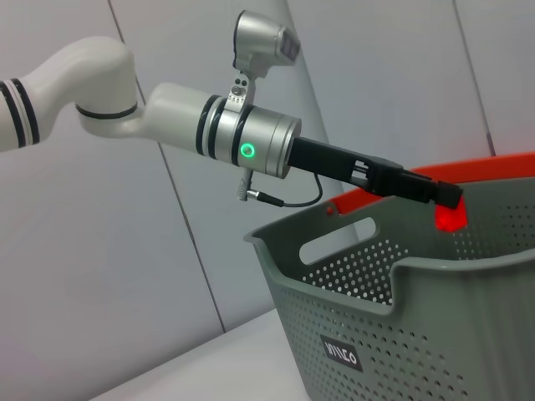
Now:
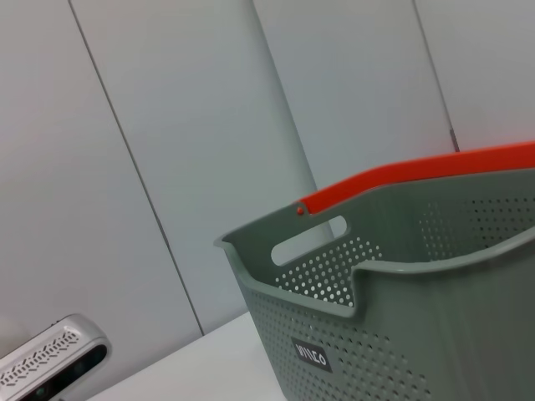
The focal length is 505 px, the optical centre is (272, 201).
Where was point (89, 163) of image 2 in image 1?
[120, 157]
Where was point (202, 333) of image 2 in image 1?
[224, 330]
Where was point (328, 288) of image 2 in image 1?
[355, 290]
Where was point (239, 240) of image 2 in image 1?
[269, 236]
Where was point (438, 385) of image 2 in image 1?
[476, 386]
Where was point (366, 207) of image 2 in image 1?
[396, 210]
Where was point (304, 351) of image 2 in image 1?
[334, 349]
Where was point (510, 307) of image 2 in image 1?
out of view
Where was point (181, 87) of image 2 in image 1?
[213, 85]
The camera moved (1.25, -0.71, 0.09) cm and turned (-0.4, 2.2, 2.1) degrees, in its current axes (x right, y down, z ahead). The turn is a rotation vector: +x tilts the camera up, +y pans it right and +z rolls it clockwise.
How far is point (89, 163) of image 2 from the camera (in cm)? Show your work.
In image 1: (120, 157)
Lens distortion: small
Corrected for the turn = (120, 157) rotated by (0.4, -2.2, -2.1) degrees = (97, 159)
Disparity in x = 97 - 89 = 8 px, too small to triangulate
Estimated depth ≈ 80.6 cm
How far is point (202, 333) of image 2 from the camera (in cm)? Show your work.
In image 1: (224, 330)
Lens distortion: small
Corrected for the turn = (224, 330) rotated by (0.4, -2.2, -2.1) degrees = (209, 329)
Disparity in x = 209 - 202 = 7 px, too small to triangulate
Estimated depth ≈ 88.8 cm
